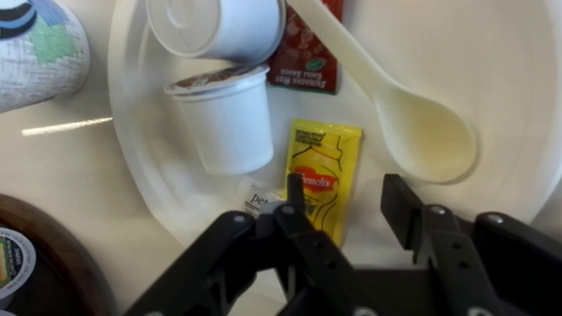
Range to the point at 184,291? About 8.4 cm
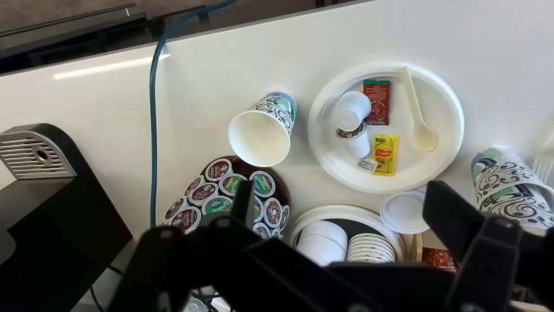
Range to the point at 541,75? About 40.5 cm
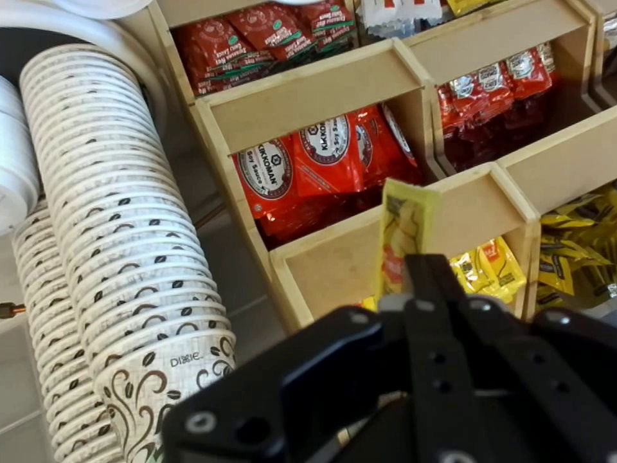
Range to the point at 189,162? About 53.9 cm
